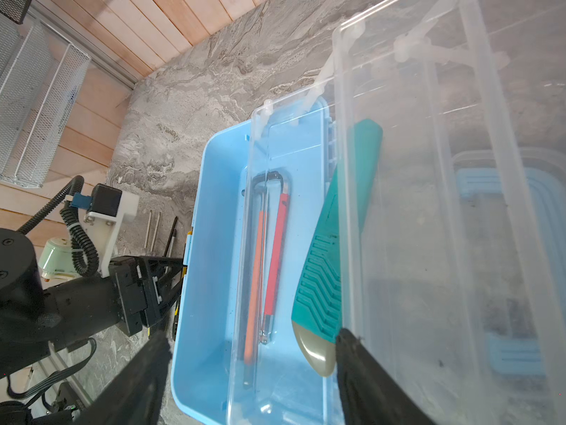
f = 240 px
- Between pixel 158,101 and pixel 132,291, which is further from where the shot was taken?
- pixel 158,101
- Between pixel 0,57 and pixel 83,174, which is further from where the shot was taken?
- pixel 83,174
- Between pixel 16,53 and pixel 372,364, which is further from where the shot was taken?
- pixel 16,53
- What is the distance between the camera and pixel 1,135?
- 43.1 centimeters
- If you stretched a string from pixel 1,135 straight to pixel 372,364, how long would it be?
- 76.3 centimeters
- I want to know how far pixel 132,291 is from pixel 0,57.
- 64.9 centimeters
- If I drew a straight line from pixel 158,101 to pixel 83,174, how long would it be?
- 31.4 centimeters
